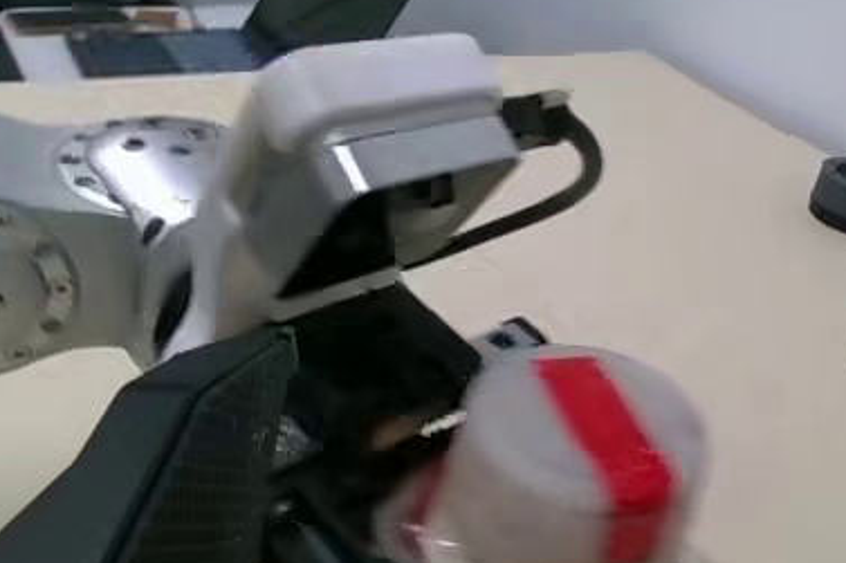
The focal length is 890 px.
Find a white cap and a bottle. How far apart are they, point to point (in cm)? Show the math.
White cap: at (571, 490), depth: about 12.0 cm
Bottle: at (544, 534), depth: about 12.3 cm
Difference across the image: about 0.8 cm
Depth difference = 12.3 - 12.0 = 0.3 cm
Total distance = sqrt(difference across the image^2 + depth difference^2) = sqrt(0.8^2 + 0.3^2) = 0.9 cm
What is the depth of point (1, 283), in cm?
21.2
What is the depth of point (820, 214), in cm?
61.0
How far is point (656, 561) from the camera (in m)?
0.130
